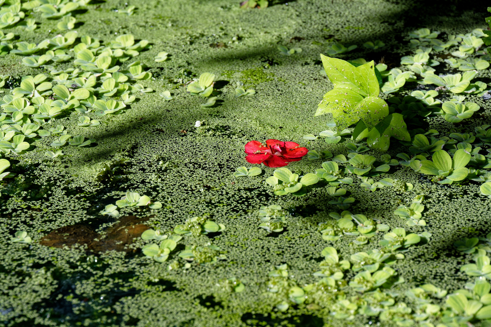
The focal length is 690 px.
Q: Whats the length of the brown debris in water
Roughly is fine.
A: about 136 mm
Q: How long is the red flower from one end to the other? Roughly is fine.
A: about 86 mm
